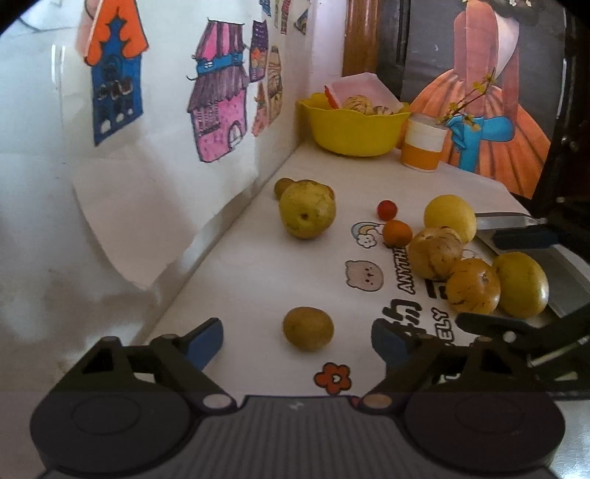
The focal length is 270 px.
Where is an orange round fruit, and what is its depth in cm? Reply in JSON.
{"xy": [398, 235], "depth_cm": 24.4}
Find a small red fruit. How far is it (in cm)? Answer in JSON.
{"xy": [388, 208], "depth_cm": 29.2}
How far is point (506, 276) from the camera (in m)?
0.17
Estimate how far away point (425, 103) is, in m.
0.68
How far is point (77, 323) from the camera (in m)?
0.10
